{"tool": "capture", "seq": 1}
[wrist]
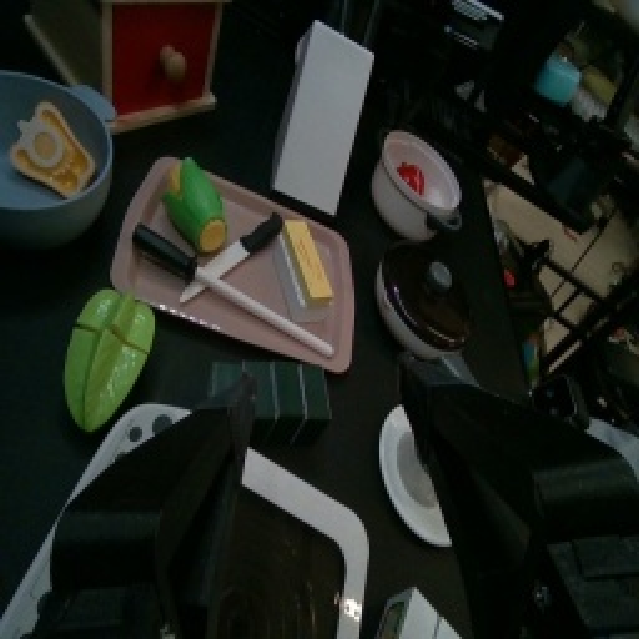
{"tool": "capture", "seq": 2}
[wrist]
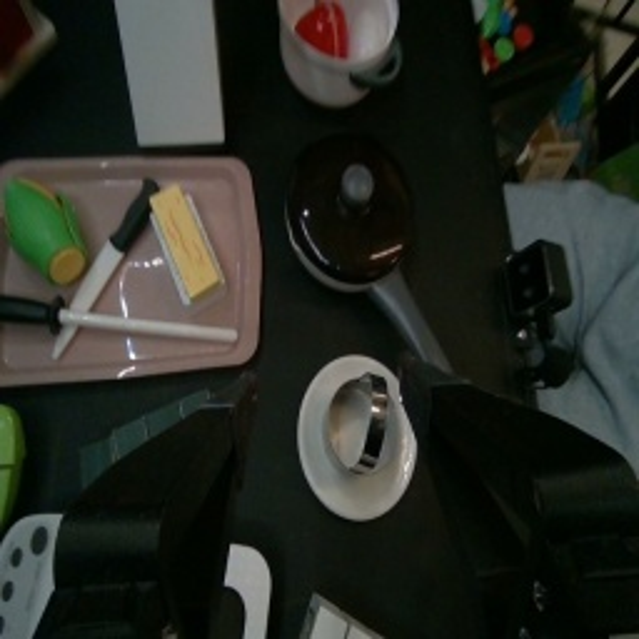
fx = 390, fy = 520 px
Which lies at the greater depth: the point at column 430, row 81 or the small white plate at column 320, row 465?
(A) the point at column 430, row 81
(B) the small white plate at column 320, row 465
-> (A)
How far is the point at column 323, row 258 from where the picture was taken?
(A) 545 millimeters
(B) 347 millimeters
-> (B)
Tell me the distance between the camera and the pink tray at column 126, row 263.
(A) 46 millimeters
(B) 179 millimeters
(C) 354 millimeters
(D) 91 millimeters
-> (C)
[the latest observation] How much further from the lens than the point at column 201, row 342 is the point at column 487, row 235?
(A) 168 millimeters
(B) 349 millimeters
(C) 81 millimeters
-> (C)
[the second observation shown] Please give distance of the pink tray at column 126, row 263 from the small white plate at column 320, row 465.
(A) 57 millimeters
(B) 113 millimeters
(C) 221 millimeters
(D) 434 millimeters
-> (C)
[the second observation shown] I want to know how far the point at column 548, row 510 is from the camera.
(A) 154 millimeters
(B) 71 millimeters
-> (B)
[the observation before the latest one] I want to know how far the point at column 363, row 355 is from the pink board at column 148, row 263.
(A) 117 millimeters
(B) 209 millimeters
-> (B)
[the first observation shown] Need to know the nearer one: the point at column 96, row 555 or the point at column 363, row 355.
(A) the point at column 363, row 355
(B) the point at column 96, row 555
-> (B)
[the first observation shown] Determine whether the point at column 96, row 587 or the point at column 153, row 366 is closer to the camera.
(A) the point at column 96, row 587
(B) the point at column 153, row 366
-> (A)
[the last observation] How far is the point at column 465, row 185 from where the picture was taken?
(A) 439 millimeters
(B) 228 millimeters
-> (A)
